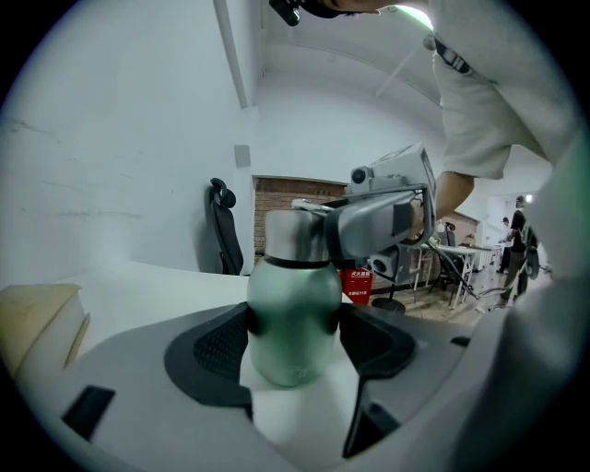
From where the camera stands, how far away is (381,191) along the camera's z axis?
137 mm

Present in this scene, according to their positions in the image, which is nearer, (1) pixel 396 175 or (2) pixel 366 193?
(1) pixel 396 175

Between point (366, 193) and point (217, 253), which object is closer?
point (366, 193)

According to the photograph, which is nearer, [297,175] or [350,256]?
[350,256]

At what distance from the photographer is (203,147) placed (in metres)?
0.664

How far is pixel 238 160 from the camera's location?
127.6 centimetres

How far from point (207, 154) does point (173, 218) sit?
1.626 feet

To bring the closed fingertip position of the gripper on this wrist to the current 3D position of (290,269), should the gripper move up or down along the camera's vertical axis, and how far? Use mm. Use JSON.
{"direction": "up", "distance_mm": 35}

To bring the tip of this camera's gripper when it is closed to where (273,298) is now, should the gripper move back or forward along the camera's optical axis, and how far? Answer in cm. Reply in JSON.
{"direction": "back", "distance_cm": 3.9}

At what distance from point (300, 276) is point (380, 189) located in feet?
0.448

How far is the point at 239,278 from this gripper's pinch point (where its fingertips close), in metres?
0.254

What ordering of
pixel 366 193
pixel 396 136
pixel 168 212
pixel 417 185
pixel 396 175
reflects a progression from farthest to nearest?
pixel 396 136 → pixel 168 212 → pixel 366 193 → pixel 396 175 → pixel 417 185

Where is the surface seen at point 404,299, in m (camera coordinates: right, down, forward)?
(1.701, 1.005, 1.725)

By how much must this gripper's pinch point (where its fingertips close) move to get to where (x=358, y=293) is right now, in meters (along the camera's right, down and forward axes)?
(0.780, 0.681, 1.459)

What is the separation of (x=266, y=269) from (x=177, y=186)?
0.718m

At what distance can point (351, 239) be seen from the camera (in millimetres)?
65

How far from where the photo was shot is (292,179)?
1.555 metres

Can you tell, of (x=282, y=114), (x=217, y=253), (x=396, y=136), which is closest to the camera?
(x=217, y=253)

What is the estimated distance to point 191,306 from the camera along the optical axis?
176mm

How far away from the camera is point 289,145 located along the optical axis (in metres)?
1.410

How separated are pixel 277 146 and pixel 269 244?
1.655 m

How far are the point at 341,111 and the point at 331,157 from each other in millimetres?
770

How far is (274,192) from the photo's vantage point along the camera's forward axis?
1.597 metres

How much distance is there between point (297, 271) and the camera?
7.2 cm

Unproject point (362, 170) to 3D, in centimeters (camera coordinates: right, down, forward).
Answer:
(8.5, -8.1, 15.5)

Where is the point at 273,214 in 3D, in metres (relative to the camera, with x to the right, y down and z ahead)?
(-0.012, -0.011, 0.076)

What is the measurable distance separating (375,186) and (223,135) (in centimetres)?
124.3
